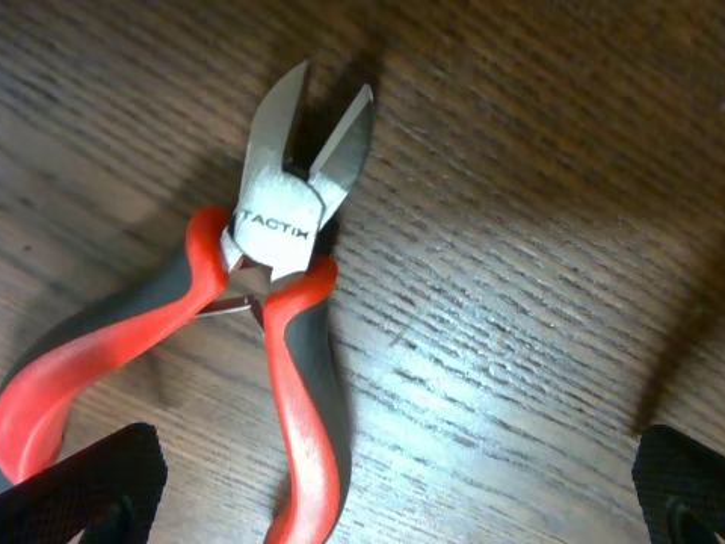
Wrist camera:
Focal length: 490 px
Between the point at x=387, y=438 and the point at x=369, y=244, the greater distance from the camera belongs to the point at x=387, y=438.
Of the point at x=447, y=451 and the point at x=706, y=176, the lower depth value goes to the point at x=706, y=176.
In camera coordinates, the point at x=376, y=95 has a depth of 3 inches.
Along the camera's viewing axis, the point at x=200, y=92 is 3 inches out.
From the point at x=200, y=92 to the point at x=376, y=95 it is 1 inch.
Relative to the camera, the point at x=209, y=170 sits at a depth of 3 inches.
